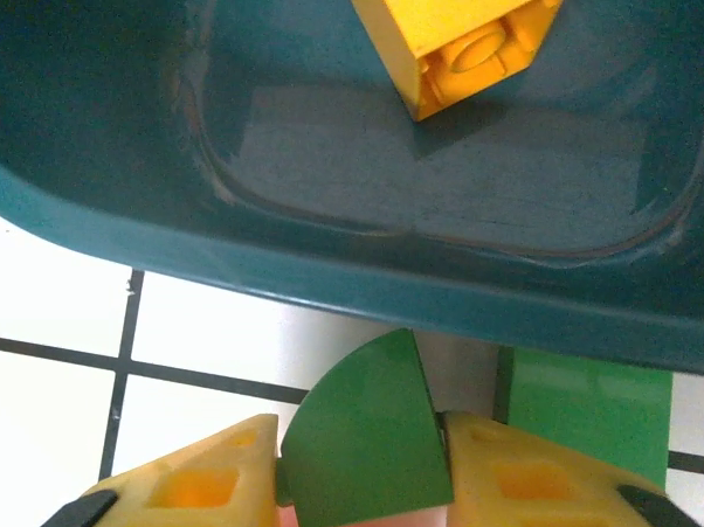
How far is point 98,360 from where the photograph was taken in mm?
123

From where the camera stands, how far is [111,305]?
0.407ft

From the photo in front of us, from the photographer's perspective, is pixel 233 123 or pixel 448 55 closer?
pixel 448 55

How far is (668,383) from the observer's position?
3.59 inches

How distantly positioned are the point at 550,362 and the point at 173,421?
0.305 ft

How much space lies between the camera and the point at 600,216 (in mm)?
107

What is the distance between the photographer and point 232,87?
0.397ft

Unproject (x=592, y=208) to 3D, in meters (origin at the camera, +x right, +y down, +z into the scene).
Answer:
(0.056, -0.013, 0.108)

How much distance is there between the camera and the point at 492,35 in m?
0.10

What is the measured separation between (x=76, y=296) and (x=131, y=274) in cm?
1.7

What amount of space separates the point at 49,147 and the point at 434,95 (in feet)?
0.26

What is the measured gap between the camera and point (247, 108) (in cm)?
12.0

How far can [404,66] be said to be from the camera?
0.10m

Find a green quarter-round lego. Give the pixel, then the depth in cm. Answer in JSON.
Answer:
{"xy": [363, 429], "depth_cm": 8.2}

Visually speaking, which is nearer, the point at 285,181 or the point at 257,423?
the point at 257,423

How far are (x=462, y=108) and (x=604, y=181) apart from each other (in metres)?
0.04

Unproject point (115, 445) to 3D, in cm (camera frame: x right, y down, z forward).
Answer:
(-6.3, 4.8, 12.0)
